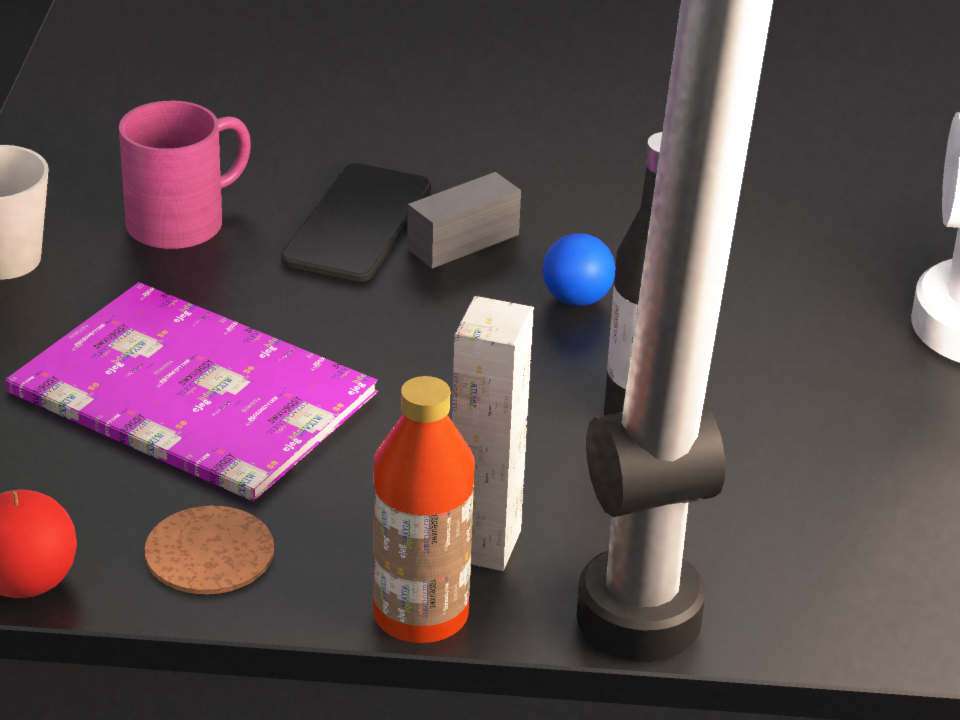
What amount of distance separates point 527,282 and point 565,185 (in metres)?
0.15

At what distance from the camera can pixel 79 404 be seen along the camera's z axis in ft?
5.44

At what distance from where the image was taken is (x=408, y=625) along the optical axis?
1.48m

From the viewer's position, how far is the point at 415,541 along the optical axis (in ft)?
4.71

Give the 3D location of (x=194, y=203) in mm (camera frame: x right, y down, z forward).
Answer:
(-228, -125, 1830)

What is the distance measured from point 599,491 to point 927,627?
253 mm

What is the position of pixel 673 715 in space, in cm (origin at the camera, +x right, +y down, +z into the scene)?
(23.3, 42.7, 275.7)

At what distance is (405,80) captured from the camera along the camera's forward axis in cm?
208.3

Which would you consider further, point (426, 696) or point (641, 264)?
point (426, 696)

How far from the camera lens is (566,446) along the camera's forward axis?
5.433 feet

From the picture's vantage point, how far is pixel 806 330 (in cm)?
178.4

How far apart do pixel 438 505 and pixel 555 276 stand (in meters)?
0.39

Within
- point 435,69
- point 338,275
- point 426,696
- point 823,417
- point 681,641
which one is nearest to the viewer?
point 681,641

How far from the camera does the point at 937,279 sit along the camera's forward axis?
178.4 centimetres

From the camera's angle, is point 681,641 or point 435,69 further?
point 435,69

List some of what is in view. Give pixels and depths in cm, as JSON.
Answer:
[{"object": "bottle", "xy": [422, 519], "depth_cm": 142.3}, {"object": "block", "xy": [463, 219], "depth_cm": 183.0}]

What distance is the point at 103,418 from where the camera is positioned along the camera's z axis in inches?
64.84

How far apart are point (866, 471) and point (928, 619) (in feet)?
0.51
